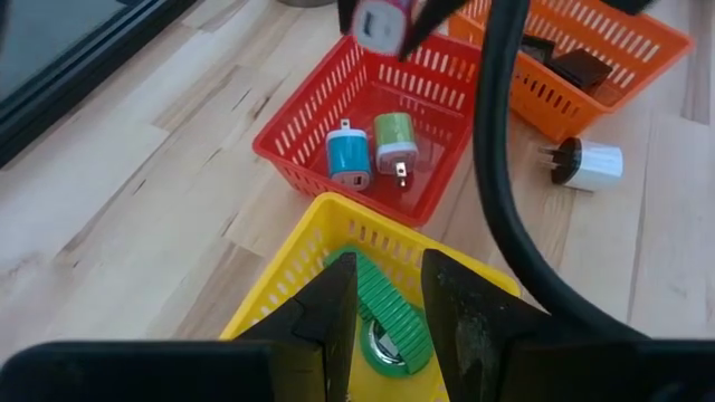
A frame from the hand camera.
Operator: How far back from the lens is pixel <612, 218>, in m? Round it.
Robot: It's about 0.25 m away.
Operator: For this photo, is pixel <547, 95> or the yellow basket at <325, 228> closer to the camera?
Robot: Closer: the yellow basket at <325, 228>
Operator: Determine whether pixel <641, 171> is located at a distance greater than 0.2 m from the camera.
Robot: yep
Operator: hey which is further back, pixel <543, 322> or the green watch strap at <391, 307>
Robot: The green watch strap at <391, 307> is more distant.
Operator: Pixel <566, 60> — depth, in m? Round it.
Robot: Roughly 0.29 m from the viewpoint.
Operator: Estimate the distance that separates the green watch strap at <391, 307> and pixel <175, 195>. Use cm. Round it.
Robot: 18 cm
